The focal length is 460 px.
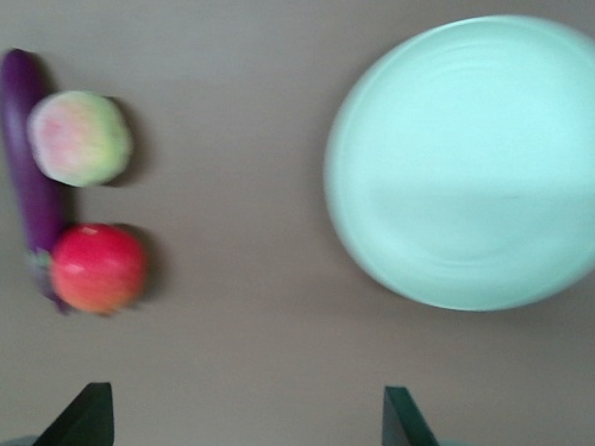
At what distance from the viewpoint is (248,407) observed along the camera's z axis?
456 millimetres

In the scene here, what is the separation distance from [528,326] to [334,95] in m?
0.256

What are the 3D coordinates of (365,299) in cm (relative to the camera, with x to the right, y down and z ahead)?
(6.1, 6.8, 41.5)

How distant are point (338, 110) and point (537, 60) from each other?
0.496 feet

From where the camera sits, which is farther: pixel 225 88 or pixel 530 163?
pixel 225 88

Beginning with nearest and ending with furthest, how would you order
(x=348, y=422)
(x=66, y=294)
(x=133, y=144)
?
(x=66, y=294), (x=133, y=144), (x=348, y=422)

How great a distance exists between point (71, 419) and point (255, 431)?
37.3 centimetres

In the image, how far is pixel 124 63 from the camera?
400mm

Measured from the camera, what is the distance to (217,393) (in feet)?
1.502

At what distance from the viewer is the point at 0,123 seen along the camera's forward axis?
384 mm

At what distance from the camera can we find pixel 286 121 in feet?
1.287

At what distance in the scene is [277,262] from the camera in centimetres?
42.0

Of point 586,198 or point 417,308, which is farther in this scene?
point 417,308

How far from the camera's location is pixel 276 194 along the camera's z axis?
40.7 cm

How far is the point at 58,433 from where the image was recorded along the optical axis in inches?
4.54

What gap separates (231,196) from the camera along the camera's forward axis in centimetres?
41.4

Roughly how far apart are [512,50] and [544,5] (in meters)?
0.042

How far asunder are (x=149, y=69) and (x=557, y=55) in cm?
32.4

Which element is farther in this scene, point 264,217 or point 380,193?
point 264,217

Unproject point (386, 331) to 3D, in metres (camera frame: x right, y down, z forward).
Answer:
(0.080, 0.098, 0.418)

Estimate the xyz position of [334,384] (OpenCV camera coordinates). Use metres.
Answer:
(0.035, 0.154, 0.436)

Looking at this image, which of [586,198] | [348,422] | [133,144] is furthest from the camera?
[348,422]

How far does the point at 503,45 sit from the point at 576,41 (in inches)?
2.21
